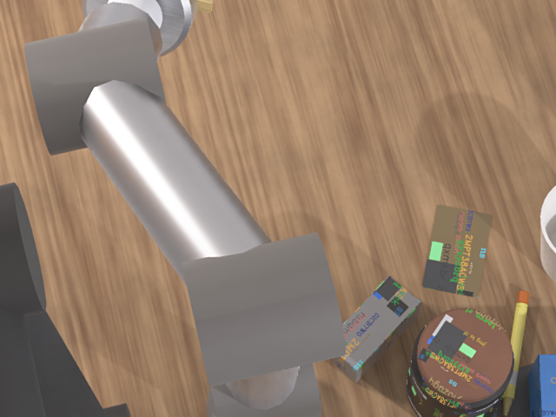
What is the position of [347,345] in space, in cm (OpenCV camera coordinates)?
(6.4, 12.4, 141.5)

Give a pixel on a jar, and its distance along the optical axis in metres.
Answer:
(460,366), 1.325 metres

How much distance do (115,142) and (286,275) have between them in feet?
0.54

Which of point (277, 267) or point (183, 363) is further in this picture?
point (183, 363)

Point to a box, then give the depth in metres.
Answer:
(376, 327), 1.420 metres

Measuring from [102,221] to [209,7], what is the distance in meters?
0.37

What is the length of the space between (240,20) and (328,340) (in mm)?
706

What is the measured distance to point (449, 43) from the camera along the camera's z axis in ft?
5.16

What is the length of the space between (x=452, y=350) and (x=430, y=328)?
26 mm

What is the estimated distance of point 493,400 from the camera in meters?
1.34

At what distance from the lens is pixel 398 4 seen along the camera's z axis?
1589 mm

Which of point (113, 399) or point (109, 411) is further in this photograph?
point (113, 399)

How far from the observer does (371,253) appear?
1.49m

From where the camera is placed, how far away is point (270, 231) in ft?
4.93

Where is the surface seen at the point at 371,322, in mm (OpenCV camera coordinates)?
(85, 104, 1422)

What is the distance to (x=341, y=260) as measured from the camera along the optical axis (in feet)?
4.89

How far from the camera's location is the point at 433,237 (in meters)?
1.50

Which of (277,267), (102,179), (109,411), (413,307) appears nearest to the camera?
(277,267)

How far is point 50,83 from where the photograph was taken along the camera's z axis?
1041mm
